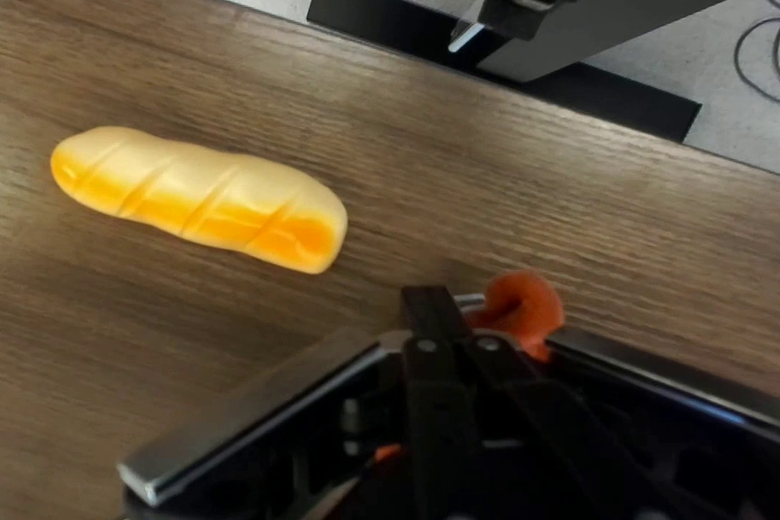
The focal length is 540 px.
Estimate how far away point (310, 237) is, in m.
0.183
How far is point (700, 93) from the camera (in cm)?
86.1
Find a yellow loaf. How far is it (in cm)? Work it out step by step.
Location: (199, 198)
Edges: (53, 151), (346, 233)
Size in pixels = sqrt((346 - 53)**2 + (233 - 151)**2) = 304 px
Physical size ~ 10.1 cm
Depth = focal length * physical size / size in pixels = 540 * 10.1 / 304 = 17.9 cm
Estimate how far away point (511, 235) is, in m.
0.200
